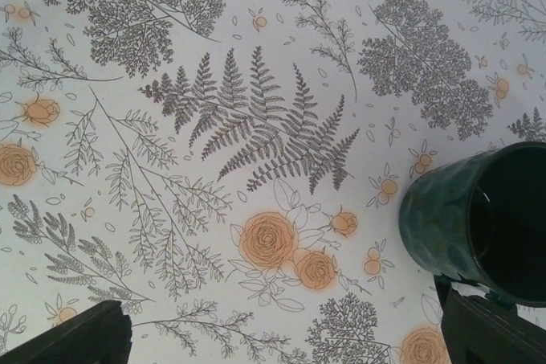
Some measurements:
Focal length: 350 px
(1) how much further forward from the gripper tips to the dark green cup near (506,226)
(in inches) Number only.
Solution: 5.9
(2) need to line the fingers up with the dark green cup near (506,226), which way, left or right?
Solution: right
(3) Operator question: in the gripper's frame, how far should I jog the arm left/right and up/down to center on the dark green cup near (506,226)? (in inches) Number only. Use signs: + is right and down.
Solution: 6.1, 2.2
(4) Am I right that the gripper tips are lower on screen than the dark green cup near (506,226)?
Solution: yes
